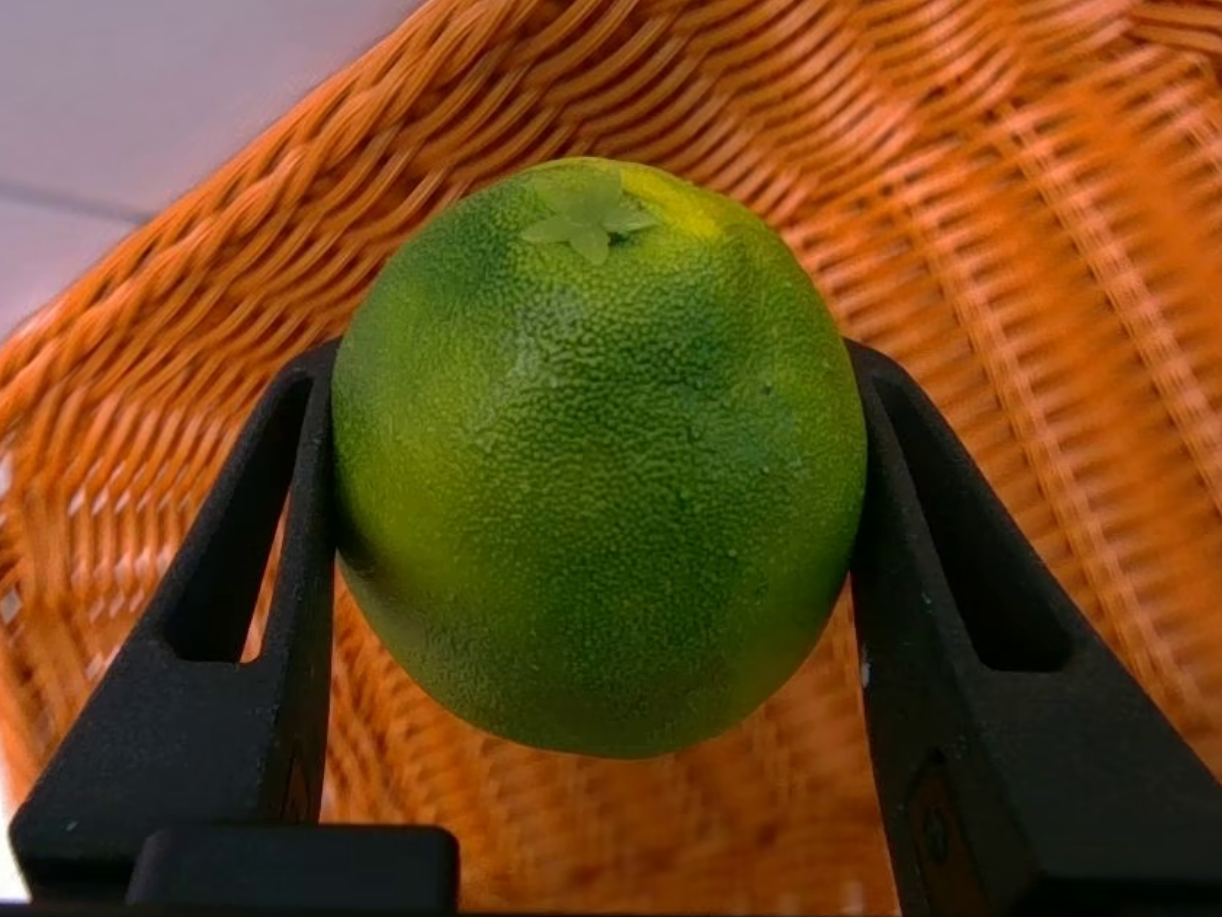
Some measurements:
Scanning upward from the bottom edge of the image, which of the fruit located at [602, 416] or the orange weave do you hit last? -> the orange weave
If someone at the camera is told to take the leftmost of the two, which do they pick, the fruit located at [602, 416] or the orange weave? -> the fruit
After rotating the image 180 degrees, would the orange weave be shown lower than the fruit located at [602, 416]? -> yes
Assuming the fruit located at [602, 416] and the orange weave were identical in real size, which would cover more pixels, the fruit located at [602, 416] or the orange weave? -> the fruit
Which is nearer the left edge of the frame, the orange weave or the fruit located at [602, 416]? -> the fruit
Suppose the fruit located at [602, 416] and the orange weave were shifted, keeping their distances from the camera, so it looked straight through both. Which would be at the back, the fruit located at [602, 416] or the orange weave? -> the orange weave
